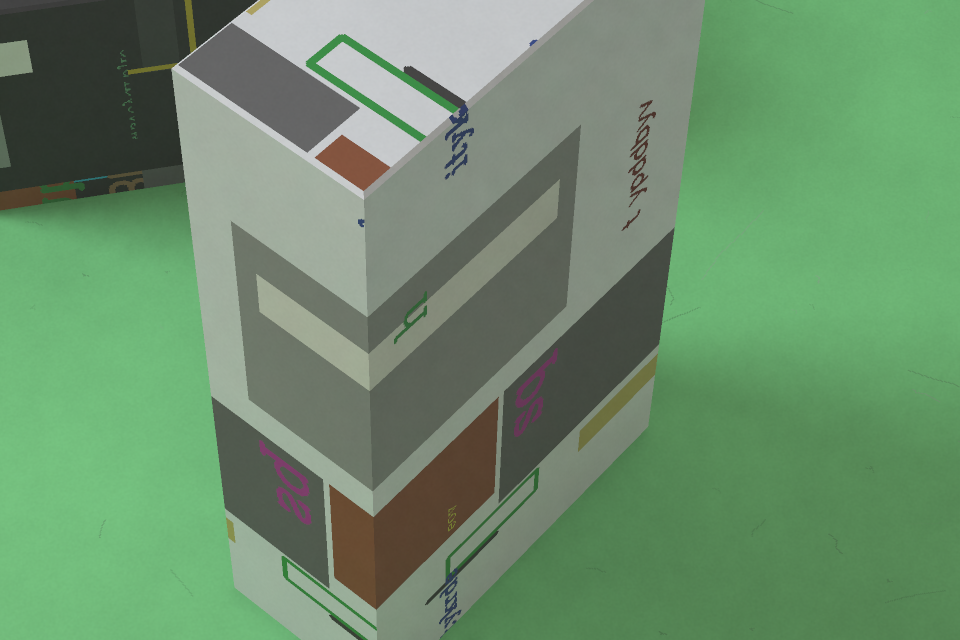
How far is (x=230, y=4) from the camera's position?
0.547 metres

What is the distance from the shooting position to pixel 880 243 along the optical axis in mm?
586

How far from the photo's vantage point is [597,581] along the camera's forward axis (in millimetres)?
528

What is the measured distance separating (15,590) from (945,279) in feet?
0.754

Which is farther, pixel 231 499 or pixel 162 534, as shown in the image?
pixel 162 534

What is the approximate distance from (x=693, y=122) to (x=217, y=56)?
236mm

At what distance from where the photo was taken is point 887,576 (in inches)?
20.86

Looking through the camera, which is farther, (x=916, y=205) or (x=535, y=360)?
(x=916, y=205)

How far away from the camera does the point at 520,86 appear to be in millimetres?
398

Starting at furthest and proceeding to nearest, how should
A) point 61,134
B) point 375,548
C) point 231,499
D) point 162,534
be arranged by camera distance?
point 61,134 > point 162,534 > point 231,499 > point 375,548

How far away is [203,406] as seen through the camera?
553 mm

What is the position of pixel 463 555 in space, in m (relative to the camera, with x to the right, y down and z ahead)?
(-0.003, 0.049, 0.501)

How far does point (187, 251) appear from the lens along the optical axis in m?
0.580

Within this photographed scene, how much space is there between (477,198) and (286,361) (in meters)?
0.050

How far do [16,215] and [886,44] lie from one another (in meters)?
0.226

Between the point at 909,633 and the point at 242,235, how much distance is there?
0.625 ft

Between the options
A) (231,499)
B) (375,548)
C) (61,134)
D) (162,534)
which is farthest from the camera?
(61,134)

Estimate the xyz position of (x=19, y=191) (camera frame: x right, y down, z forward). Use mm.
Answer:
(-111, -31, 582)

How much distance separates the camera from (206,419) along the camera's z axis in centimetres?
55.1

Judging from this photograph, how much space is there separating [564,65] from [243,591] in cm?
16.6

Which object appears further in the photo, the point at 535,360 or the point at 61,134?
the point at 61,134

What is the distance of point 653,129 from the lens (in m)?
0.455

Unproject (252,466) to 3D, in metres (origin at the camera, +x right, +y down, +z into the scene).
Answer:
(-0.045, 0.029, 0.474)
